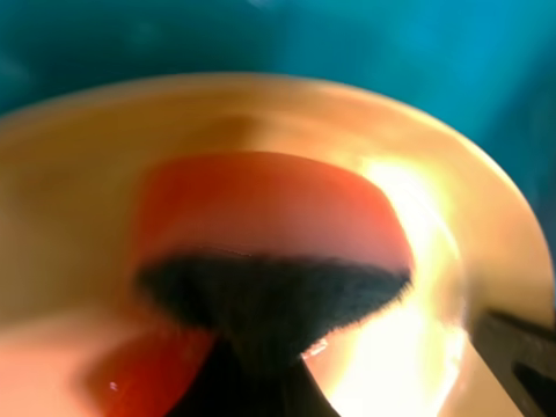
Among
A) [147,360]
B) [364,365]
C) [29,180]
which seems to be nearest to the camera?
[29,180]

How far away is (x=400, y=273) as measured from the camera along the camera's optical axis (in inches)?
4.13

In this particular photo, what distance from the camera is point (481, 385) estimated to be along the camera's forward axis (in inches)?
4.94

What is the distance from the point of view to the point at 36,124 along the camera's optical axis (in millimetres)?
70

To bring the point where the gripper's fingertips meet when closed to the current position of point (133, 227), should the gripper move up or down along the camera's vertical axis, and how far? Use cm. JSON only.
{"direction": "up", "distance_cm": 3.0}

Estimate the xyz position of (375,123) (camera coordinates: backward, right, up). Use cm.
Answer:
(-9.1, 2.3, 2.0)

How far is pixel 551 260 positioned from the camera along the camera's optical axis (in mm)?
128

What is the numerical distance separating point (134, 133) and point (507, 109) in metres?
0.092

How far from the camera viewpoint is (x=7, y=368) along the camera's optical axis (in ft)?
0.290

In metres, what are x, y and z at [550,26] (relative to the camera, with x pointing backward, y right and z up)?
(-0.095, 0.065, 0.044)

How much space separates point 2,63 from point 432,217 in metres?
0.104

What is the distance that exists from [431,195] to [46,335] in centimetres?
10.4

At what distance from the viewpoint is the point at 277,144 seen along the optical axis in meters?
0.088

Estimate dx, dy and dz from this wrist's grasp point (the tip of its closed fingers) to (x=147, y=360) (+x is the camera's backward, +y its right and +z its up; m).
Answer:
(-0.001, -0.027, -0.006)

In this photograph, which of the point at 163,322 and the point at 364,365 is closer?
the point at 163,322

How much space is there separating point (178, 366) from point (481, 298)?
90 millimetres

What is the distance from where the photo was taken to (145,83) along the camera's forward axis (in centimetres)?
7.3

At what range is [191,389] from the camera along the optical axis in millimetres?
61

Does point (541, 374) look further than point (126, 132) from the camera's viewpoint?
Yes

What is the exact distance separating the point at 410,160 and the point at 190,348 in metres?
0.073

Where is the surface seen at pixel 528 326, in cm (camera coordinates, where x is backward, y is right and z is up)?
(-10.1, 6.5, -3.0)

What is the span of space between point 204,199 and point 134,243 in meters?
0.020

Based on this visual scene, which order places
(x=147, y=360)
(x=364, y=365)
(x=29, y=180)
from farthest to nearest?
(x=364, y=365), (x=147, y=360), (x=29, y=180)

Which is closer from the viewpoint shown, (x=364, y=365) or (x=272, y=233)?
(x=272, y=233)

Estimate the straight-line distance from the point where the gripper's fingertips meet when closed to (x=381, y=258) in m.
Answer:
0.040

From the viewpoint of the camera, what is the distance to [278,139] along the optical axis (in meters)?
0.087

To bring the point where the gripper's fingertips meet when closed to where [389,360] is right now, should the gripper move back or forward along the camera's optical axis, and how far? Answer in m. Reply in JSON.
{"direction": "forward", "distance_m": 0.025}
